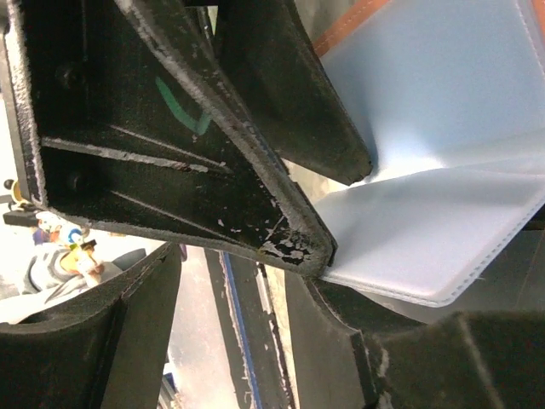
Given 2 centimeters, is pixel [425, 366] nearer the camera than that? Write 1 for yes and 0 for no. 0
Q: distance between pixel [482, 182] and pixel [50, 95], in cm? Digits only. 11.8
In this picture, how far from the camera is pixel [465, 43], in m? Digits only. 0.117
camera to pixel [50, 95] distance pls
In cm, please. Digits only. 8.5
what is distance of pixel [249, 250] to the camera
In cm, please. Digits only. 10.5
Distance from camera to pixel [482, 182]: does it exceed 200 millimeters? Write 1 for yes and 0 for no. 0
